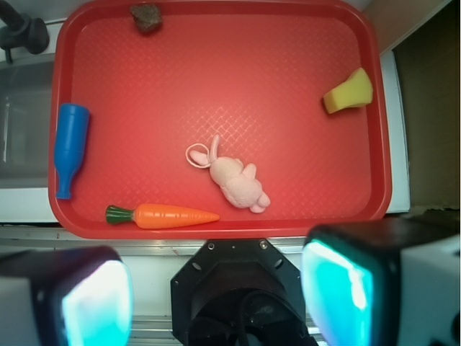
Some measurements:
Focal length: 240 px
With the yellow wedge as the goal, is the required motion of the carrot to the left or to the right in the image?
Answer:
Right
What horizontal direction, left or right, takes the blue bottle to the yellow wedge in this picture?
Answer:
Right
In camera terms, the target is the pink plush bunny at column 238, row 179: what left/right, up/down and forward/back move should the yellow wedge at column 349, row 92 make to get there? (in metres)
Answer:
Left: 0.136 meters, down: 0.103 meters and back: 0.026 meters
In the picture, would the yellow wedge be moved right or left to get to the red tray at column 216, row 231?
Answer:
Left
